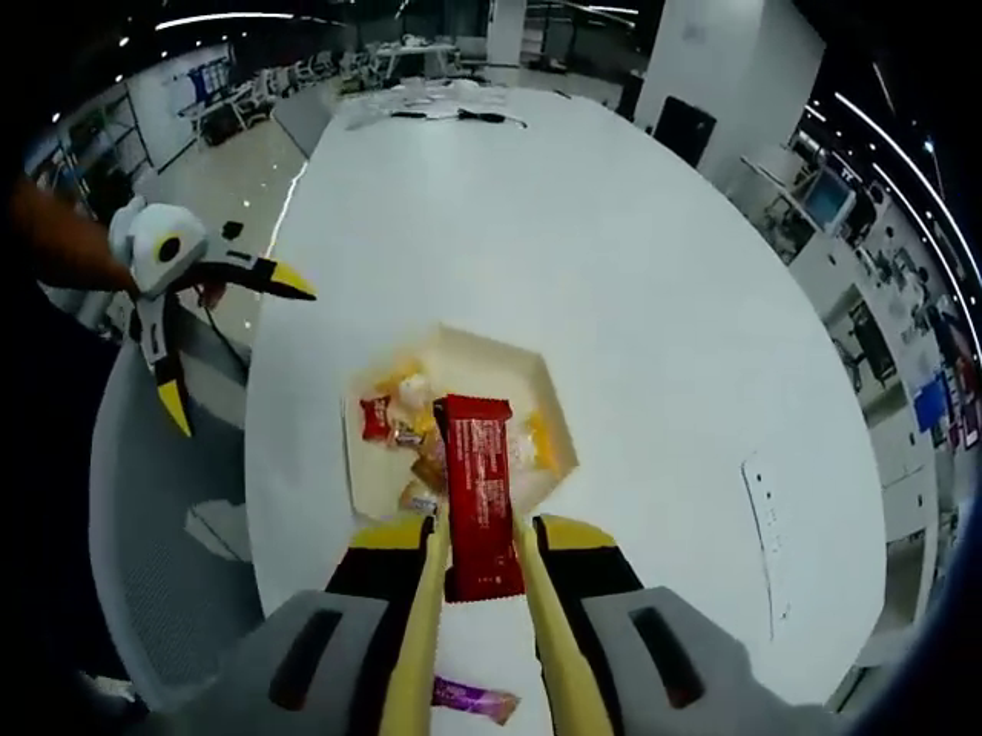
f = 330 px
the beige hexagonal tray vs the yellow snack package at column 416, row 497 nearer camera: yellow snack package
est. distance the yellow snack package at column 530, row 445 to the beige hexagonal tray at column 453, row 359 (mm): 122
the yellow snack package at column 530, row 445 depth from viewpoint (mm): 290
